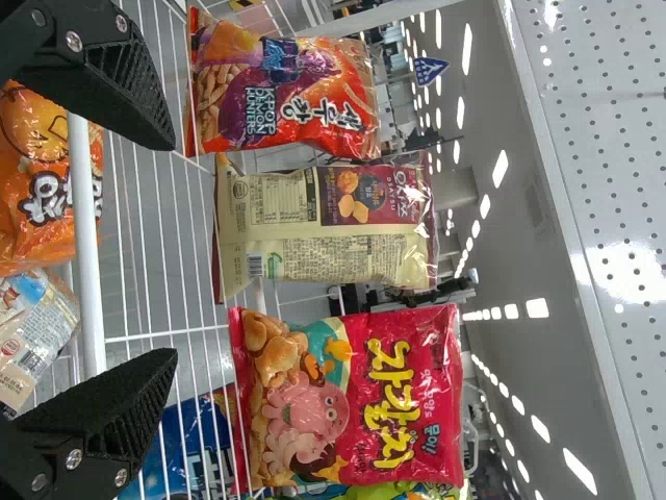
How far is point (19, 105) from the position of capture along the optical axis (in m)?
0.394

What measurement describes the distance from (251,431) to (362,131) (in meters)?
0.331

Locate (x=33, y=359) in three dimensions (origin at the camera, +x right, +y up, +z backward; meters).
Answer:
(-0.319, -0.118, -0.427)

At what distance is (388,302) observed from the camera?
462.1 cm

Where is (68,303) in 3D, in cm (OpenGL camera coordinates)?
(-31.8, -6.6, -48.0)

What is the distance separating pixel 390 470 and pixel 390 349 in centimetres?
11.1

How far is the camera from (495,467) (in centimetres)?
605.6

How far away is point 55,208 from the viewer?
424 millimetres

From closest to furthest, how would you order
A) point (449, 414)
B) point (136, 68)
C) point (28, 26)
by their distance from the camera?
point (28, 26), point (136, 68), point (449, 414)

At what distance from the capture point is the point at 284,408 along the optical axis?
1.240ft

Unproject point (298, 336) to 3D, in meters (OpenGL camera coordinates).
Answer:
(-0.038, -0.086, -0.394)

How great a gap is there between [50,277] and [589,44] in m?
0.661

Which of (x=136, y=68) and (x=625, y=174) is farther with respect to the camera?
(x=625, y=174)

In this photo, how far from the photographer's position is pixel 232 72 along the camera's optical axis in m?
0.427

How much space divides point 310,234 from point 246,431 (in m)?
0.200

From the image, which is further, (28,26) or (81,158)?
(81,158)

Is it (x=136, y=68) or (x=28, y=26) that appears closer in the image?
(x=28, y=26)

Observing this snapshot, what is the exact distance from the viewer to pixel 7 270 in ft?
1.346

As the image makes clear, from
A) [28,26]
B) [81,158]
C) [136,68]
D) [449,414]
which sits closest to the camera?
[28,26]

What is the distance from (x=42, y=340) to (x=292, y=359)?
0.922 feet

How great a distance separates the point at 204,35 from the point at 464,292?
3.809 metres

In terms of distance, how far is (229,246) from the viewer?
16.09 inches

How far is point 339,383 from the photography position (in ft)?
1.262
